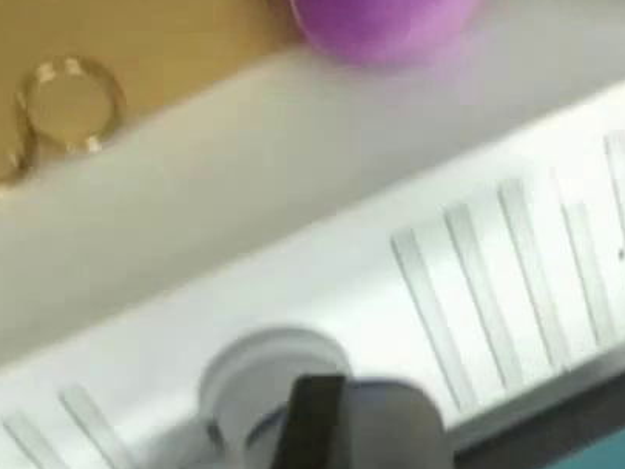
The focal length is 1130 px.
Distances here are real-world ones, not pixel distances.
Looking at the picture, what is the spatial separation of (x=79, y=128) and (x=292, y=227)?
0.330 feet

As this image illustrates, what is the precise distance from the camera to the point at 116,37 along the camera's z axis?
15.06 inches

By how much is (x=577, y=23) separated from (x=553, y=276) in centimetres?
8.0

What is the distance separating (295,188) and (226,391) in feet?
0.209

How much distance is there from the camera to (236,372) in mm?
339

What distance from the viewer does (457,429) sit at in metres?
0.389

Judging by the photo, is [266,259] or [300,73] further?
[300,73]

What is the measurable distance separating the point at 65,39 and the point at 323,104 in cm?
8.5

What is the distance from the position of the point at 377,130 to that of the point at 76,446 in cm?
13.4

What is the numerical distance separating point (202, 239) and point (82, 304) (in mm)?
40

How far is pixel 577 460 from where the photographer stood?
1.093 feet

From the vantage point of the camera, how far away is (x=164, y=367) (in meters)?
0.349

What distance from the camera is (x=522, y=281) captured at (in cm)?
35.8

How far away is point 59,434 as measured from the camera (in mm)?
354

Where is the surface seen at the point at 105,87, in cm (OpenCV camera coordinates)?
(-6.7, -4.8, 39.1)

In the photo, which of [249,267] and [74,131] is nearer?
[249,267]

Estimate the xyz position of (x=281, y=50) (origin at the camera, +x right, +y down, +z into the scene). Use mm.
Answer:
(-10, -63, 394)

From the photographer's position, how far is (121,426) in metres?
0.357

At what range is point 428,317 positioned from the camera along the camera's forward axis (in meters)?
0.358

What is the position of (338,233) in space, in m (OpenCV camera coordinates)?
(0.008, 0.000, 0.335)

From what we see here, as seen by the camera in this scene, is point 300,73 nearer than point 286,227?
No
